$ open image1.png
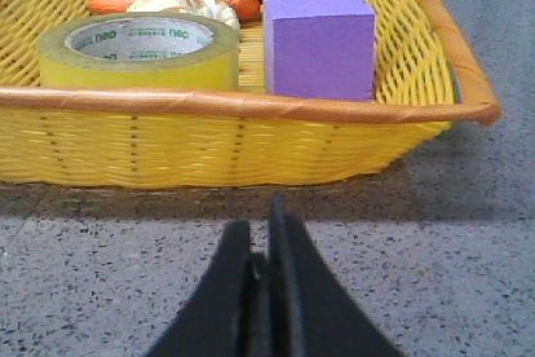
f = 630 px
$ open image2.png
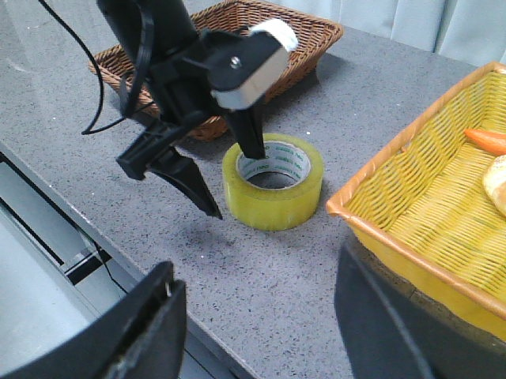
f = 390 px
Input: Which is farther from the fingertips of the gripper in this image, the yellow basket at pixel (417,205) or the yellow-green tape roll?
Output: yellow basket
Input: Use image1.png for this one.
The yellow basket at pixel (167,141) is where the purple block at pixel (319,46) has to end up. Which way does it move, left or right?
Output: left
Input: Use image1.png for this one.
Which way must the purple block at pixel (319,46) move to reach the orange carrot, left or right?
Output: left
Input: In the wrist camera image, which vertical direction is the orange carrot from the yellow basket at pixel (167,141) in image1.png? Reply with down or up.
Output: up
